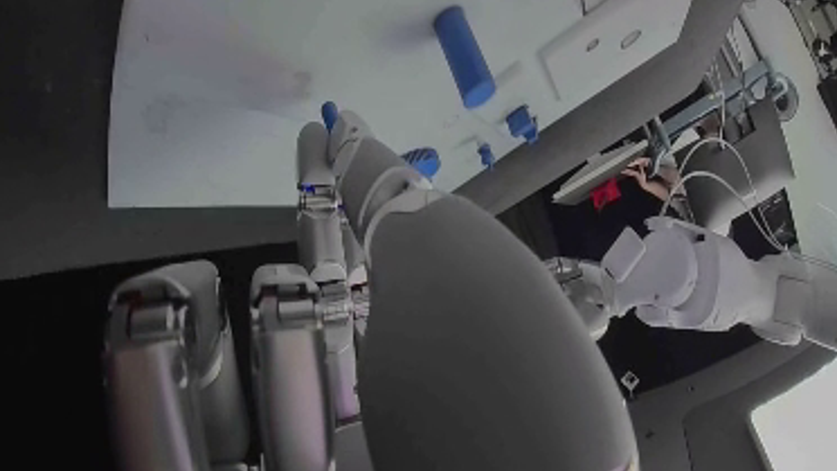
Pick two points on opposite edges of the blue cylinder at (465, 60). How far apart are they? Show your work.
Physical size ≈ 4.4 cm
Edges: (445, 9), (483, 103)
Apparent size = √((483 - 445)² + (103 - 9)²) = 101 px
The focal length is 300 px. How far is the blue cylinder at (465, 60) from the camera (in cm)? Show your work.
Distance = focal length · physical size / apparent size = 300 · 4.4 / 101 = 13.1 cm
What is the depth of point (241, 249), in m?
0.29
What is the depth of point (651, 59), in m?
0.28
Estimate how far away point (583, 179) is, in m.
1.35
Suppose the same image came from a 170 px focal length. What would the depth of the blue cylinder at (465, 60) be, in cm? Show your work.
Distance = focal length · physical size / apparent size = 170 · 4.4 / 101 = 7.4 cm
